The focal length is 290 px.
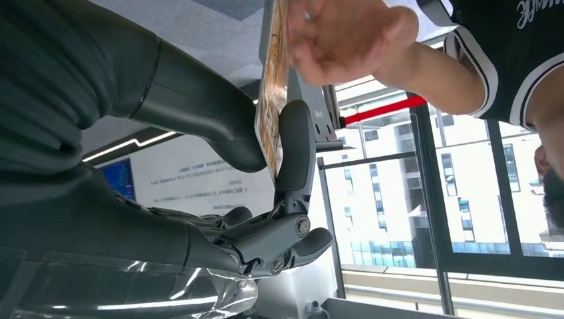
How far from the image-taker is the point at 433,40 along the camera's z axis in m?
3.197

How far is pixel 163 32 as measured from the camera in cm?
204.6

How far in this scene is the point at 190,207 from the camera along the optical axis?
435.7 centimetres

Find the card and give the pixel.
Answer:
(271, 100)
